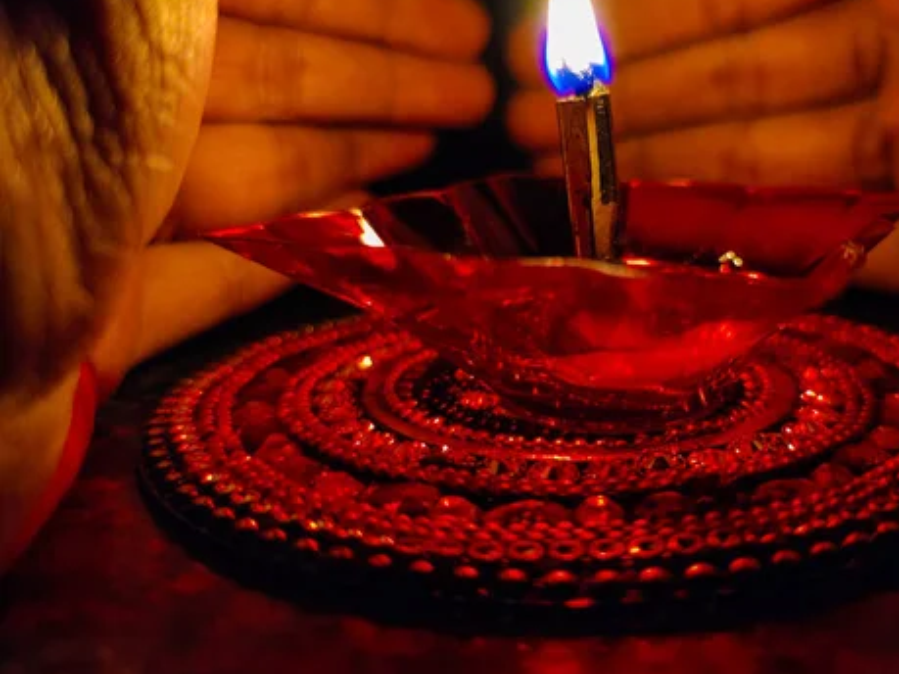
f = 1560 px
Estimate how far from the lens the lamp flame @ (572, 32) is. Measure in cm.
23.7 centimeters.
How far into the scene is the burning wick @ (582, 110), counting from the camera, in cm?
22.8 centimeters.
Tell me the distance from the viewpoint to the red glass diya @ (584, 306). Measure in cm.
20.5 centimeters.
